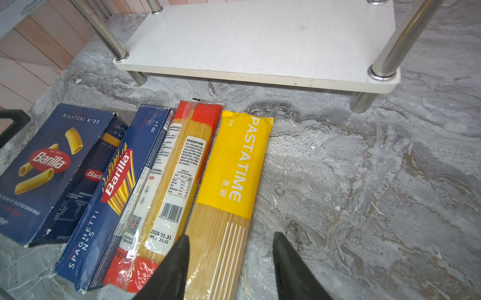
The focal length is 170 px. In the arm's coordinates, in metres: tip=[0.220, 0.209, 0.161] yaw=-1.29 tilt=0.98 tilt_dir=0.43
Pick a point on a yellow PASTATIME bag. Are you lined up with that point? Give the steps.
Yellow PASTATIME bag: at (228, 191)
Where the gripper would land if it went straight down: (252, 243)
Offset right in the picture ≈ -0.026 m
Offset up in the picture ≈ 0.060 m
Picture right, in the arm's axes = (cos(yaw), sin(yaw)) = (cos(-1.29), sin(-1.29)) = (0.277, -0.961)
Picture up, in the arm's axes = (-sin(yaw), cos(yaw)) = (0.961, 0.277)
Move = offset right * picture right + offset up * picture up = -0.026 * (0.277, -0.961) + 0.060 * (0.961, 0.277) = (0.050, 0.042) m
Goal = tip + move = (0.220, 0.209) + (0.050, 0.042) = (0.270, 0.251) m
Length of the move = sqrt(0.050^2 + 0.042^2) = 0.065 m
Lined up (within 0.02 m)? 0.065 >= 0.02, so no
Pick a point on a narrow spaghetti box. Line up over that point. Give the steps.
Narrow spaghetti box: at (84, 263)
Where the gripper would land if it went straight down: (252, 243)
Offset right in the picture ≈ -0.213 m
Offset up in the picture ≈ -0.019 m
Picture right, in the arm's axes = (cos(yaw), sin(yaw)) = (cos(-1.29), sin(-1.29)) = (0.277, -0.961)
Picture up, in the arm's axes = (-sin(yaw), cos(yaw)) = (0.961, 0.277)
Move = offset right * picture right + offset up * picture up = -0.213 * (0.277, -0.961) + (-0.019) * (0.961, 0.277) = (-0.077, 0.199) m
Goal = tip + move = (0.220, 0.209) + (-0.077, 0.199) = (0.143, 0.408) m
Length of the move = sqrt((-0.077)^2 + 0.199^2) = 0.213 m
Already lined up (within 0.02 m)? 0.213 >= 0.02, so no
